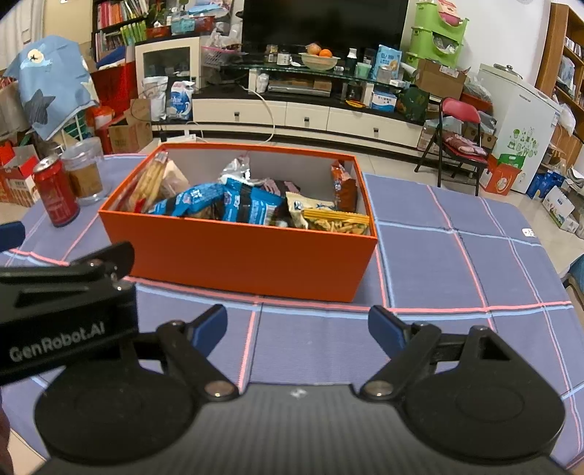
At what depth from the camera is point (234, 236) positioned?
0.782 feet

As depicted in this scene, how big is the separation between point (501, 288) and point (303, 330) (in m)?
0.324

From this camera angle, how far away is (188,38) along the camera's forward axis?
3.836 ft

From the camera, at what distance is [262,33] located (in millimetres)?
1331

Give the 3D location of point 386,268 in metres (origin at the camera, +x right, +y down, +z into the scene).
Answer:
(0.115, 0.034, 0.354)

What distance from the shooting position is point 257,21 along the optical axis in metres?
1.275

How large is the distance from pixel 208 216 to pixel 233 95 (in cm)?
143.1

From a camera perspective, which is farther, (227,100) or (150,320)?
(227,100)

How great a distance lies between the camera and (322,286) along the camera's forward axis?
0.285 meters

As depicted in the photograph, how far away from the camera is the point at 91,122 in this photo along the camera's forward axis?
1.158 m

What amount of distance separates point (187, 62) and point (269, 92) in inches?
23.26

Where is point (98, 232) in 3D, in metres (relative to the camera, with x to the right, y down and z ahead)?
(-0.321, -0.016, 0.342)

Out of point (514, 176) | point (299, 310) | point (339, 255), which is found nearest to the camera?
point (339, 255)

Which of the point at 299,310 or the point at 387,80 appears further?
the point at 387,80

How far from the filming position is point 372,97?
1351 mm

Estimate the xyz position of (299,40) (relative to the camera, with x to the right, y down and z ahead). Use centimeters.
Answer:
(-1.2, -125.8, 134.9)

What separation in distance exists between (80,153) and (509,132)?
2.118 m

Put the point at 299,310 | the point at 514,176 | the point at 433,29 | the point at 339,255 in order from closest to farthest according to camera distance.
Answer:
the point at 339,255 < the point at 299,310 < the point at 433,29 < the point at 514,176

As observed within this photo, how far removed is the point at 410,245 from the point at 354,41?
1.565 m

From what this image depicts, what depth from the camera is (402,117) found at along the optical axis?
1.385m

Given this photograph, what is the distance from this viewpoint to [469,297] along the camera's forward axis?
0.327 metres

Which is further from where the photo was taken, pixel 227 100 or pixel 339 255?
pixel 227 100

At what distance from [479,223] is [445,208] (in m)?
0.079
